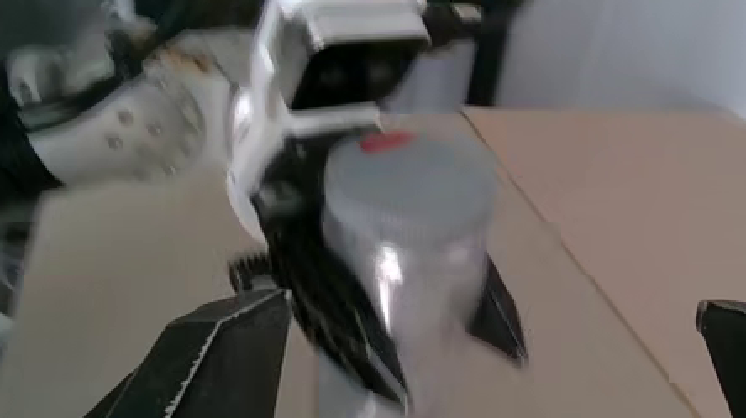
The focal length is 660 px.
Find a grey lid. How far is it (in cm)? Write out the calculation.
Location: (399, 188)
Edge pixels: (324, 179), (493, 197)
Span in pixels = √((493 − 324)² + (197 − 179)²) = 170 px
Physical span ≈ 4.7 cm
Depth = focal length × physical span ÷ span in pixels = 660 × 4.7 ÷ 170 = 18.2 cm
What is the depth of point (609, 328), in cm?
47.1
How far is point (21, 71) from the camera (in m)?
0.276
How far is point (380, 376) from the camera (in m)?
0.176
